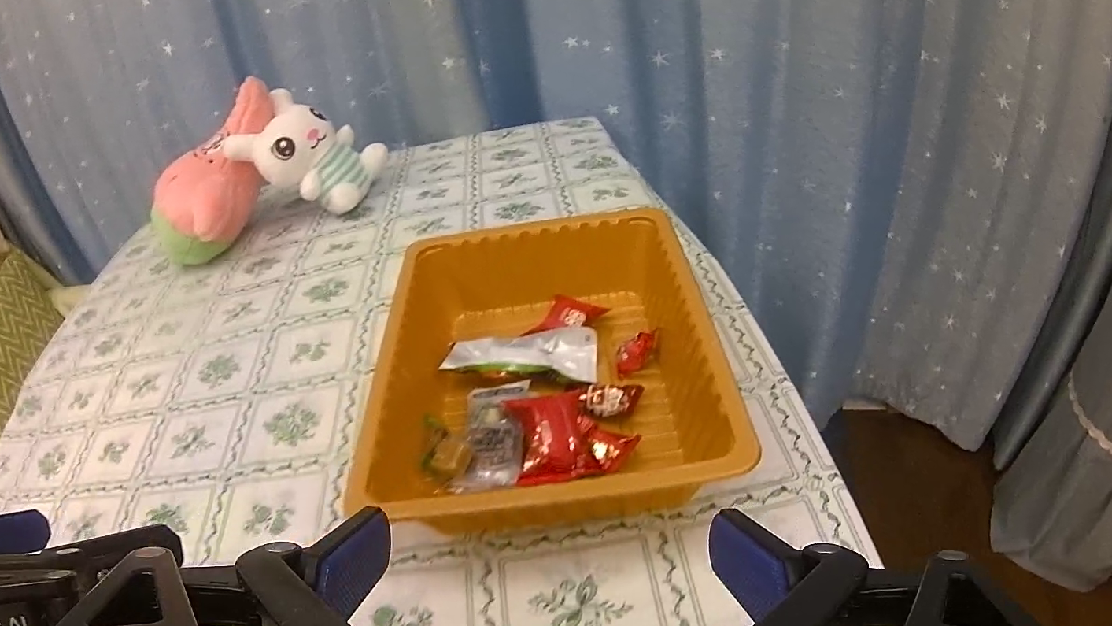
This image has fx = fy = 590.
### With only leftward moves allowed in the camera's view, which of the silver-green pouch or the pink-and-green plush near column 202, row 198 should be moved to close the gap between them?
The silver-green pouch

### If a depth map placed the white bunny plush near column 308, row 154 at the distance where the silver-green pouch really is, would the mapped distance for the white bunny plush near column 308, row 154 be too low or too high?
Too low

### If the pink-and-green plush near column 202, row 198 is going to bump into the silver-green pouch by moving sideways, it has to move which way in the picture, left or right?
Right

